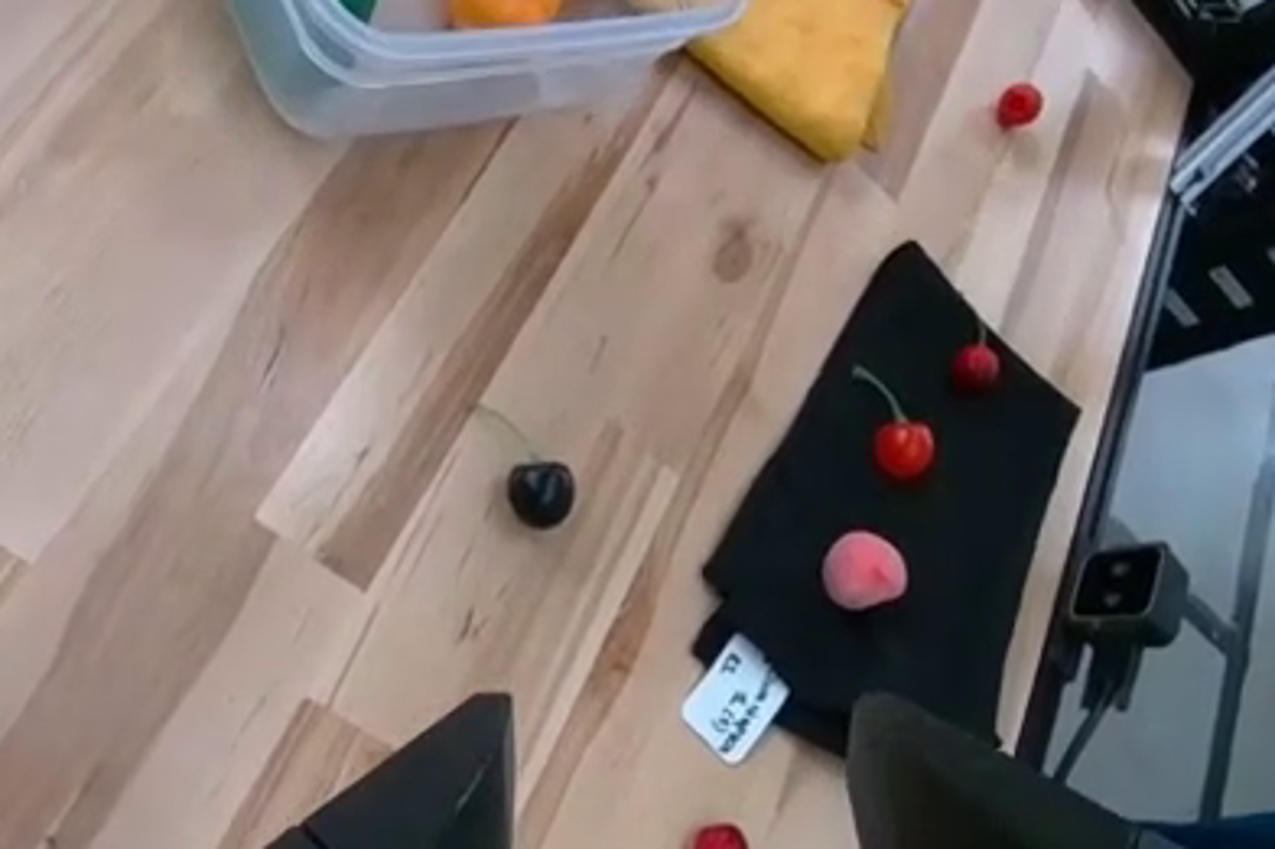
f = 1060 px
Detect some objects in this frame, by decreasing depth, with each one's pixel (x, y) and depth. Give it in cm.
- red cherry: [977, 369]; 51.0 cm
- black cloth: [967, 531]; 50.3 cm
- red cherry: [902, 450]; 47.9 cm
- pink peach: [863, 570]; 44.4 cm
- white tag: [733, 707]; 43.1 cm

